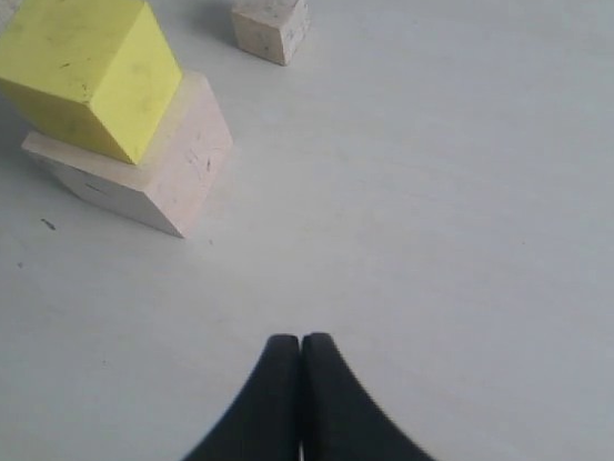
how far point (254, 149) from point (50, 289)
Options: 93 mm | 165 mm
=> 165 mm
What distance separates point (136, 444) from the camera?
Options: 322 mm | 638 mm | 82 mm | 163 mm
=> 322 mm
Is it more than 590 mm from the camera to point (254, 149)?
Options: No | Yes
=> No
Can you tell how far point (7, 177) is from the camera?
Options: 160 mm | 393 mm | 251 mm | 616 mm
=> 393 mm
how far away is point (429, 51) from point (154, 287)
Options: 256 mm | 387 mm
=> 256 mm
What distance is there between point (136, 444) and point (7, 177)?
Options: 115 mm | 397 mm | 738 mm | 213 mm
=> 213 mm
